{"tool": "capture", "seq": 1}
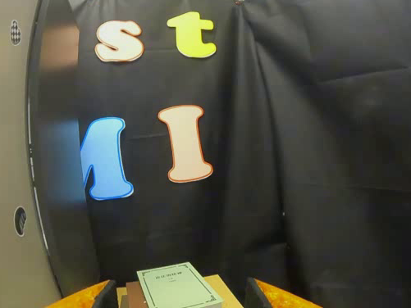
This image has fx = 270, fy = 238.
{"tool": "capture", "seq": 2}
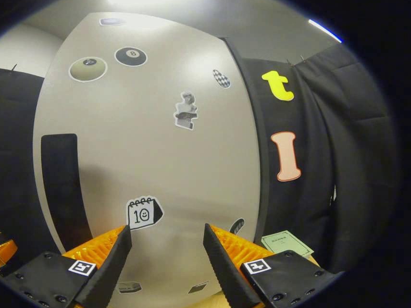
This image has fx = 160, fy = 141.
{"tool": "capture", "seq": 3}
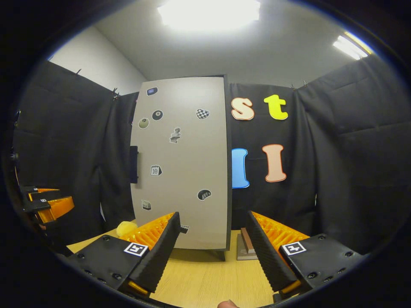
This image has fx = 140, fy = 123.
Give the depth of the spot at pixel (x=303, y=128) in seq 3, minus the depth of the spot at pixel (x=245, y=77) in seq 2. 39.9 cm
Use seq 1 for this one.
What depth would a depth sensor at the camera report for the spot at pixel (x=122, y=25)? 82.1 cm
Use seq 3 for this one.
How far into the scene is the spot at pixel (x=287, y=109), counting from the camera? 74.0 cm
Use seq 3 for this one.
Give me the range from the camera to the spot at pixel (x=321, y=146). 61.1 cm
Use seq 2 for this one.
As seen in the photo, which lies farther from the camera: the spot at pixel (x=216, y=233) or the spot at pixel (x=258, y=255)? The spot at pixel (x=216, y=233)
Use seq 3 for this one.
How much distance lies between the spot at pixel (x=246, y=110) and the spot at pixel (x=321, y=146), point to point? 54.7 cm
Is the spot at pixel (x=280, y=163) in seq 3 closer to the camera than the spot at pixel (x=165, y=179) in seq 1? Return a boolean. True
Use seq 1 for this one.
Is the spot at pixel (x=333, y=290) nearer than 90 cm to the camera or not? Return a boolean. True
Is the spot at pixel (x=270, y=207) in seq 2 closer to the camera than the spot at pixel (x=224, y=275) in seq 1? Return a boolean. True
